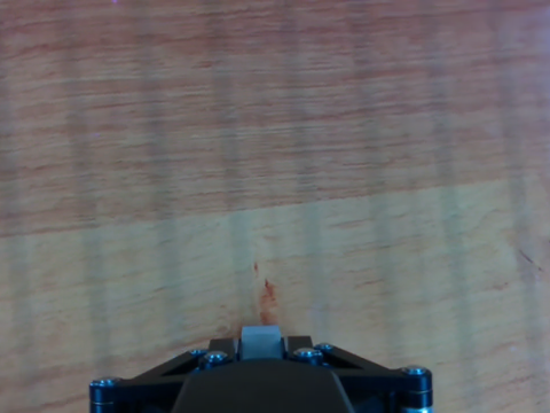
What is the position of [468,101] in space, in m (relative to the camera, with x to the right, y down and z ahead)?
(0.110, -0.060, 0.300)

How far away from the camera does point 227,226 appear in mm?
288

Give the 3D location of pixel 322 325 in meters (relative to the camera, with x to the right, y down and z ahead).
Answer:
(0.027, 0.067, 0.291)

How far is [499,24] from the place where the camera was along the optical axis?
0.303m

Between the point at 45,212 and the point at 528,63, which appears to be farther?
the point at 528,63

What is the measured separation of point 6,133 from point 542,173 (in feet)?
0.989

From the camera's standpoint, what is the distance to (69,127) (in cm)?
28.3

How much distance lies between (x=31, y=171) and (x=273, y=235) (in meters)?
0.137

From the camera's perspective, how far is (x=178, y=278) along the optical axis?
285 mm

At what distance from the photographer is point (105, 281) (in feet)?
0.925

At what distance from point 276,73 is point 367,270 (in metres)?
0.122

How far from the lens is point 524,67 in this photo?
0.303 meters

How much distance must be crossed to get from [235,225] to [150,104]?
0.268 feet

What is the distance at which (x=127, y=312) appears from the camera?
282 mm

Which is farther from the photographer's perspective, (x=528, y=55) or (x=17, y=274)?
(x=528, y=55)

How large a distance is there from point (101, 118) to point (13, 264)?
0.092 meters

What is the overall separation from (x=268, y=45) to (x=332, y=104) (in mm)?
49

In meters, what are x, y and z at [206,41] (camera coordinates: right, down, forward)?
(-0.038, -0.092, 0.290)

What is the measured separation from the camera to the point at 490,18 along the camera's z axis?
0.992 ft

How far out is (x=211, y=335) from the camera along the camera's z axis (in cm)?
28.6

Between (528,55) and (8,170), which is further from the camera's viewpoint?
(528,55)
